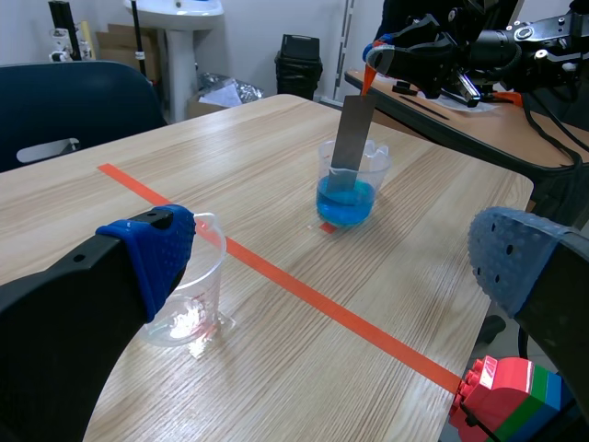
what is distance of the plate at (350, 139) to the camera 41.7 centimetres
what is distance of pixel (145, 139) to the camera 61.7 centimetres
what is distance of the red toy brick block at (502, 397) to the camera 28.2 centimetres
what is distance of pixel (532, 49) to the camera 37.5 centimetres
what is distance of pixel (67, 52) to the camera 160.0 centimetres
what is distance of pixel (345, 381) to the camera 30.0 centimetres
